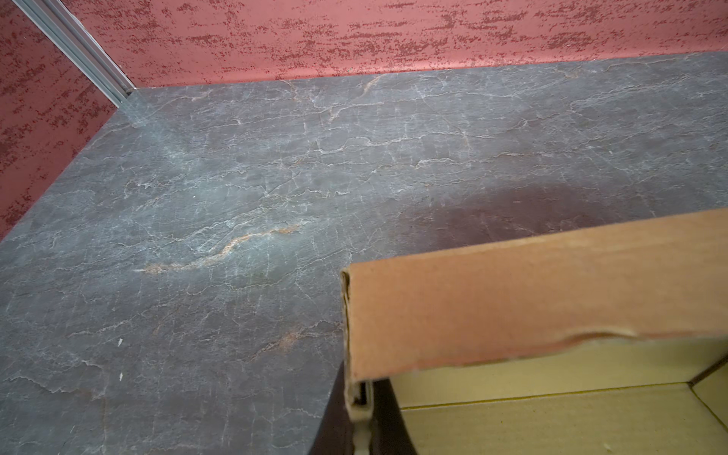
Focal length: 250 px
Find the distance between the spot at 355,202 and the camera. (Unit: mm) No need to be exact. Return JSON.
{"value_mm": 269}

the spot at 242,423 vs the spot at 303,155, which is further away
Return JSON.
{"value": "spot at 303,155"}

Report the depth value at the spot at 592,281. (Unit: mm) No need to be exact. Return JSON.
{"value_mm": 69}

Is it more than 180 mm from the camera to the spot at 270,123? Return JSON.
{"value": true}

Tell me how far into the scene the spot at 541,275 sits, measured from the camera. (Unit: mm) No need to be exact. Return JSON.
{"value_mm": 72}

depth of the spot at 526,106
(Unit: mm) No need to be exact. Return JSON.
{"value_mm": 303}

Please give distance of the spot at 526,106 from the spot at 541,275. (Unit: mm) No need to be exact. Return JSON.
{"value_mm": 309}

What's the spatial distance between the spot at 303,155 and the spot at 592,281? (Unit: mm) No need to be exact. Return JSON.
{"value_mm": 294}

